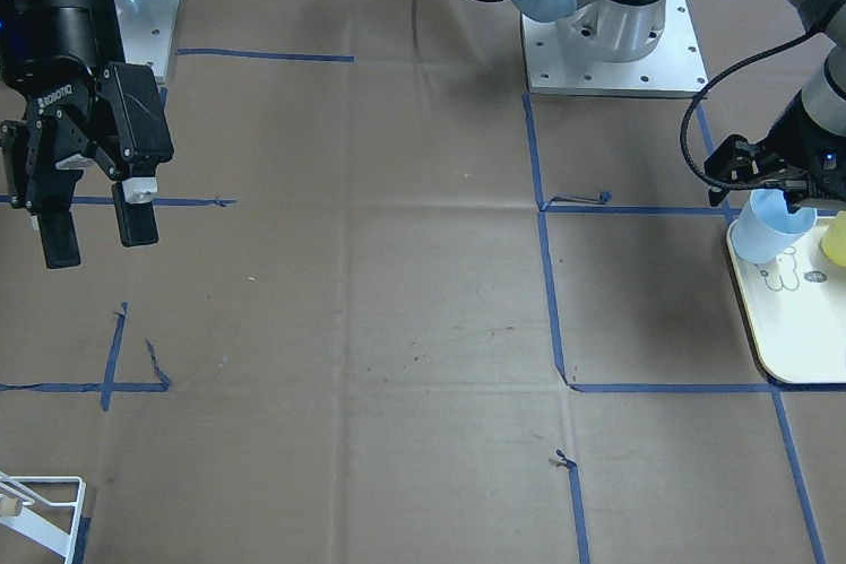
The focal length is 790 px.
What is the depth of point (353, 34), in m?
1.112
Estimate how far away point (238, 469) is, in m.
0.802
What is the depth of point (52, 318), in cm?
87.6
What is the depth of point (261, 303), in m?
0.901
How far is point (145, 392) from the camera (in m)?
0.839
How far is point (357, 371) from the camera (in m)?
0.862
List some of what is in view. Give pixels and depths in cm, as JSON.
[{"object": "cream plastic tray", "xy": [808, 314], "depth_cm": 92.1}]
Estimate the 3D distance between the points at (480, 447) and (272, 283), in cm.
30.1
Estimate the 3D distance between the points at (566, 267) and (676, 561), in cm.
34.3
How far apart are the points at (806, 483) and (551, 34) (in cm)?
66.0
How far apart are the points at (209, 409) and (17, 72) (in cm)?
44.9
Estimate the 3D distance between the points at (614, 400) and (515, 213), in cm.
26.3
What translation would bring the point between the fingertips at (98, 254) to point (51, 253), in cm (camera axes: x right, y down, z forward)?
-4.0, -0.1, 2.1
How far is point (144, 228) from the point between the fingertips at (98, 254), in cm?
5.6
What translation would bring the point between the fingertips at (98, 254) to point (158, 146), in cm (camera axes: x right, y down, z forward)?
5.0, -6.3, -3.8
